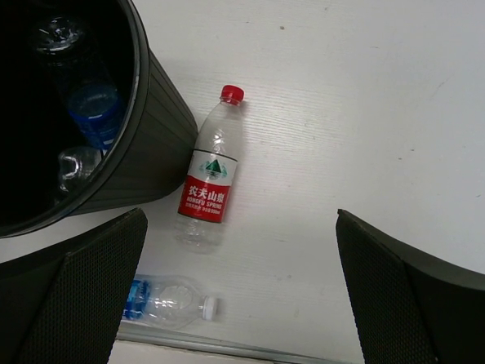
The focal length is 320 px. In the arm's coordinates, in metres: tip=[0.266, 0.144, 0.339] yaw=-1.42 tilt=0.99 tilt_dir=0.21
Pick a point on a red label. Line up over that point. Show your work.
Red label: at (202, 201)
Going straight down, the gripper lands at: (270, 214)
Error right in the image ≈ -0.085 m
Error up in the image ≈ 0.017 m
Image right, in the arm's axes = (cos(yaw), sin(yaw)) = (cos(-1.42), sin(-1.42)) = (0.150, -0.989)
Image up, in the arm's axes = (-sin(yaw), cos(yaw)) = (0.989, 0.150)
Move = error right × image right + error up × image up = -0.085 × (0.150, -0.989) + 0.017 × (0.989, 0.150) = (0.004, 0.087) m
Goal = tip + move = (0.266, 0.144) + (0.004, 0.087) = (0.270, 0.231) m
Distance to move = √(0.004² + 0.087²) = 0.087 m
Lined up before moving (within 0.02 m)? 0.087 ≥ 0.02, so no
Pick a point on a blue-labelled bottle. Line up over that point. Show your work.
Blue-labelled bottle: at (63, 42)
Going straight down, the gripper lands at: (270, 214)
Error right in the image ≈ -0.202 m
Error up in the image ≈ 0.174 m
Image right, in the arm's axes = (cos(yaw), sin(yaw)) = (cos(-1.42), sin(-1.42)) = (0.150, -0.989)
Image up, in the arm's axes = (-sin(yaw), cos(yaw)) = (0.989, 0.150)
Move = error right × image right + error up × image up = -0.202 × (0.150, -0.989) + 0.174 × (0.989, 0.150) = (0.142, 0.226) m
Goal = tip + move = (0.266, 0.144) + (0.142, 0.226) = (0.408, 0.370) m
Distance to move = √(0.142² + 0.226²) = 0.267 m
Lined up before moving (within 0.02 m)? 0.267 ≥ 0.02, so no
